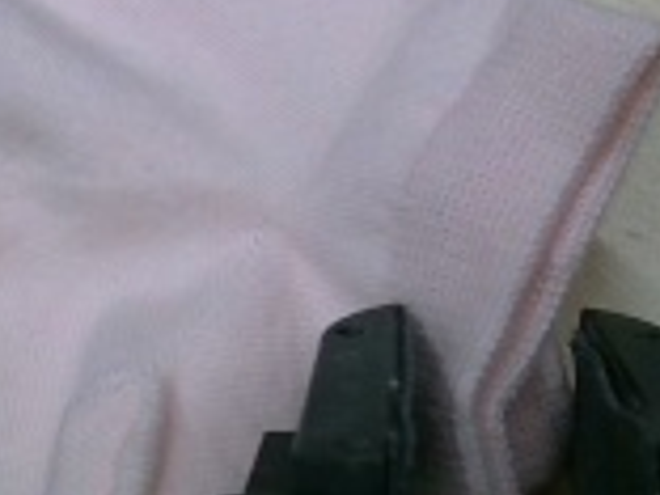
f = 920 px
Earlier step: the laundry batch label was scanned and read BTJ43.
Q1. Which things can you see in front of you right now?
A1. A pale pink knitted cloth with a folded edge, two dark gripper fingers and a bit of a beige surface.

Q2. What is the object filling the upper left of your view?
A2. A piece of knitted fabric

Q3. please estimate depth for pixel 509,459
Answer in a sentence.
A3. The camera is separated from pixel 509,459 by 8.8 cm.

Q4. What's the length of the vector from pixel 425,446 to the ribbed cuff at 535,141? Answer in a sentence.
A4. A straight line from pixel 425,446 to the ribbed cuff at 535,141 would be 3.1 cm long.

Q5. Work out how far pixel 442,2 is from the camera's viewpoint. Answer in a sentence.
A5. The range from the camera to pixel 442,2 is 10.0 cm.

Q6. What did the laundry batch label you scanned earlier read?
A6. BTJ43

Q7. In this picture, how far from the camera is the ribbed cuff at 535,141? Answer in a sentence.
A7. The ribbed cuff at 535,141 has a depth from the camera of 8.7 cm.

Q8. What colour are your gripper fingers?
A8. Black

